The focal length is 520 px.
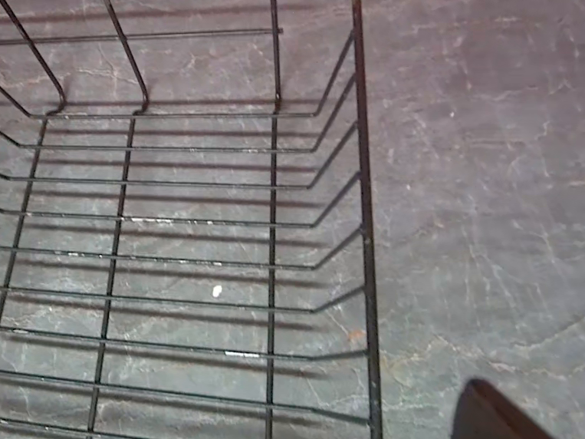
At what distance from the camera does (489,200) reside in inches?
15.14

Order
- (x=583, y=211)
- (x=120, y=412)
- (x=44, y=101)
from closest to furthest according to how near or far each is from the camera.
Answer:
(x=120, y=412) → (x=583, y=211) → (x=44, y=101)

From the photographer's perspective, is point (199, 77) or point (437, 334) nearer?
point (437, 334)

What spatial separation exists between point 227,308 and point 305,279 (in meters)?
0.06

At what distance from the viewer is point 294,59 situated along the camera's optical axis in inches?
16.33

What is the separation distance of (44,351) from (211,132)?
194mm

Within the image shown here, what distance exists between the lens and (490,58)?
0.41 metres

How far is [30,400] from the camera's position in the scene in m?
0.35

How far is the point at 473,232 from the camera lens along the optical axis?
0.38 meters

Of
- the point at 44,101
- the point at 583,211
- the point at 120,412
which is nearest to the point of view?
the point at 120,412

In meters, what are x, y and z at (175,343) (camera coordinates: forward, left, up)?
(0.363, 0.083, -0.077)

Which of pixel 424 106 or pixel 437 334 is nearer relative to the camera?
pixel 437 334

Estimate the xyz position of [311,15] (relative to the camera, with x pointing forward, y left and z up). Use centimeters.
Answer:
(42.3, -1.5, 16.0)

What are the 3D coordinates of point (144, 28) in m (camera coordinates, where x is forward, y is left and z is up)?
(0.426, 0.132, 0.158)

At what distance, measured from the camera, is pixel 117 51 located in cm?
42.1

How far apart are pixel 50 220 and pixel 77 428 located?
0.14m

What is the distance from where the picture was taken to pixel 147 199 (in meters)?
0.39

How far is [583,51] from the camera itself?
41.0cm

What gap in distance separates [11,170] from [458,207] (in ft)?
1.13

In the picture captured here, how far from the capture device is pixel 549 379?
1.174 ft

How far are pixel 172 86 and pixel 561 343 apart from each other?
0.31 metres

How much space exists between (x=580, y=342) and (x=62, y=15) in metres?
0.45
